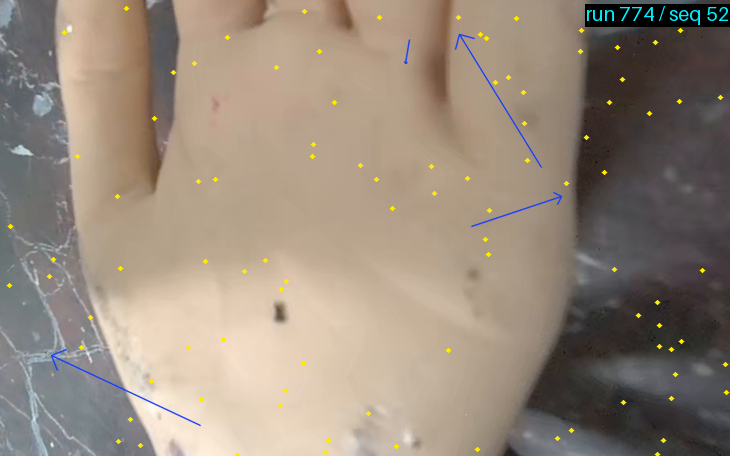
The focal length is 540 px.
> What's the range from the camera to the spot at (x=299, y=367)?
8.4 cm
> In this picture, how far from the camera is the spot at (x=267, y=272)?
8.4 cm
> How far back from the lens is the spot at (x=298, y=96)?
8.0 cm
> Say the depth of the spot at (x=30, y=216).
18.4 cm
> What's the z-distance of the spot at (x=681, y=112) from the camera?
9.1 cm
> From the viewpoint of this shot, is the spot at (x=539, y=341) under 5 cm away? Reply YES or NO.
NO
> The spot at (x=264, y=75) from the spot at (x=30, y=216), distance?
15.3 cm
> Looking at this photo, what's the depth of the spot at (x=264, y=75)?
8.1 cm
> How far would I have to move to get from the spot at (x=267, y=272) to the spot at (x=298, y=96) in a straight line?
2.5 cm
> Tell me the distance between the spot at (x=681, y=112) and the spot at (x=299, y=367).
6.3 cm
